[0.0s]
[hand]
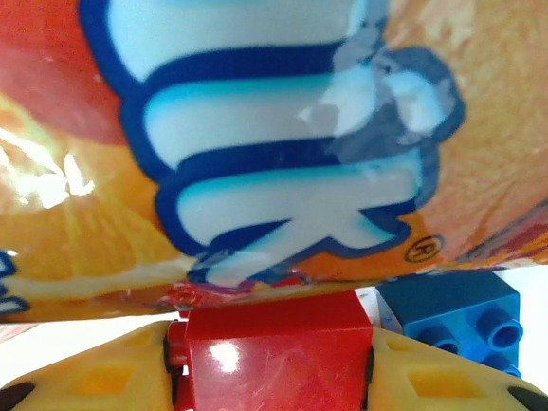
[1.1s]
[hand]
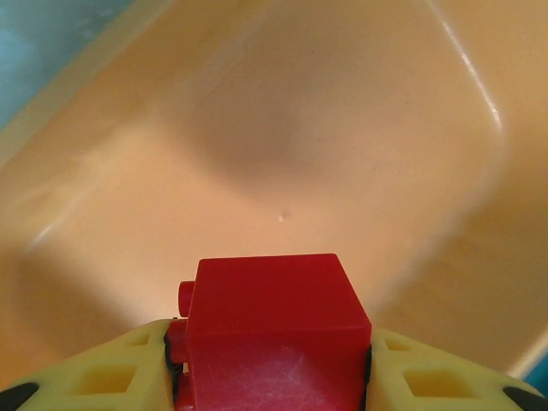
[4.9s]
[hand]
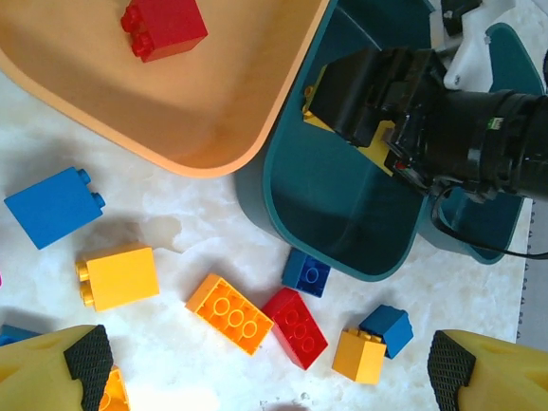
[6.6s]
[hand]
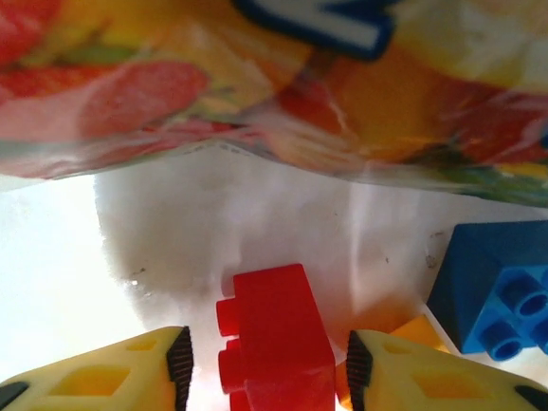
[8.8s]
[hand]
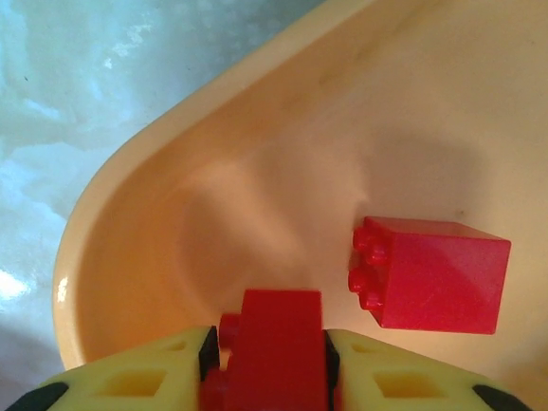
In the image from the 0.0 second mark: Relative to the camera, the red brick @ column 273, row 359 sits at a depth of 76 millimeters.
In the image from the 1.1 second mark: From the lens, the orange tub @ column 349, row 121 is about 162 millimeters away.
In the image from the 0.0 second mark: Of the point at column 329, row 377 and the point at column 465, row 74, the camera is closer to the point at column 465, row 74.
